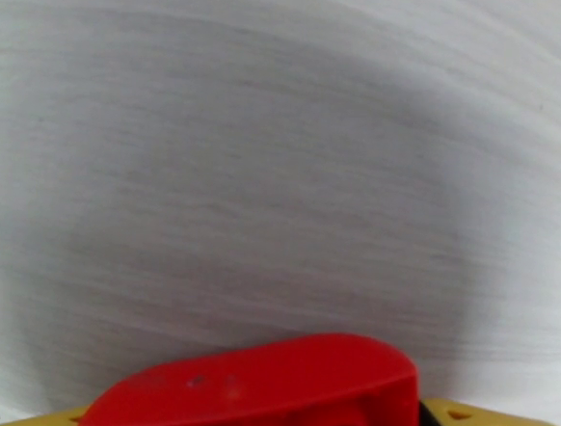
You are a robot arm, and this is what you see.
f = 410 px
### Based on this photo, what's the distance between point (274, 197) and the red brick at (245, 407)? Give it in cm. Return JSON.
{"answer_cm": 3.7}

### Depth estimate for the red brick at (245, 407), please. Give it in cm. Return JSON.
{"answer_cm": 6.0}

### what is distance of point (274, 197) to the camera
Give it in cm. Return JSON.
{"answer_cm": 7.4}

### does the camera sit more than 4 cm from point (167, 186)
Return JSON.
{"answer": true}

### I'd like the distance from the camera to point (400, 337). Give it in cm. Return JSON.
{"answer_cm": 8.6}

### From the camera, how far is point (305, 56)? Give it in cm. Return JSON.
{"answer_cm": 6.8}

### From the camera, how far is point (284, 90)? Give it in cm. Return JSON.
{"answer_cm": 7.0}

